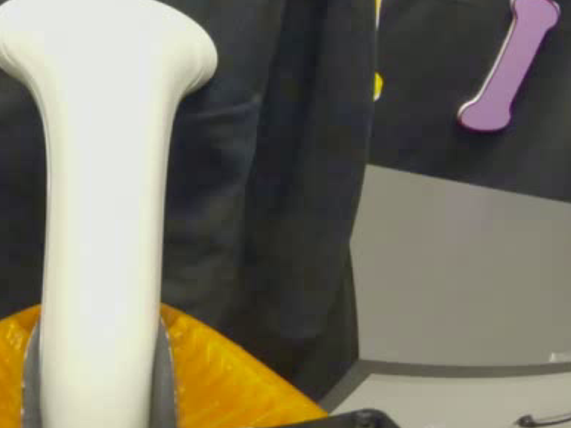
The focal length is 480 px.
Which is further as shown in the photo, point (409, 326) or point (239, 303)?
point (239, 303)

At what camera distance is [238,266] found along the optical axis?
31.7 centimetres

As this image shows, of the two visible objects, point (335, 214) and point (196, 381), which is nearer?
point (196, 381)

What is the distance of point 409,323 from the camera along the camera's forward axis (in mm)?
297

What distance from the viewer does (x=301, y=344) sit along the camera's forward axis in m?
0.347

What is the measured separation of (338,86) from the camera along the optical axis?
0.270 m

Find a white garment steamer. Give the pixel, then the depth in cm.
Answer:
(101,173), 12.1 cm

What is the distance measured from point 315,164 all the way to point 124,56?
17.5 cm

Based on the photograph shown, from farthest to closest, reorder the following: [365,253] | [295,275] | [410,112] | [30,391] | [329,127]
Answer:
[410,112] > [365,253] > [295,275] > [329,127] > [30,391]

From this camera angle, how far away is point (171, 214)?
10.27 inches

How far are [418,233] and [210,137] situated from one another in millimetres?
235

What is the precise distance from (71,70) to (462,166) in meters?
0.822

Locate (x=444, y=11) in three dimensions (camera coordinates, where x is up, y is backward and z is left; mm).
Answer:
(334, -665, -282)

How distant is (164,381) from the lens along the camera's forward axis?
0.105m

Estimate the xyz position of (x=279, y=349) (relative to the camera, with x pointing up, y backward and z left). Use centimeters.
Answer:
(-11.8, -35.4, -0.3)

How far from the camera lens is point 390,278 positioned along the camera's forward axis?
339 millimetres

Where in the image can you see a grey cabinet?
[503, 290]

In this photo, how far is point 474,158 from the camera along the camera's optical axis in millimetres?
836

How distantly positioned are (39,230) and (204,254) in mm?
103
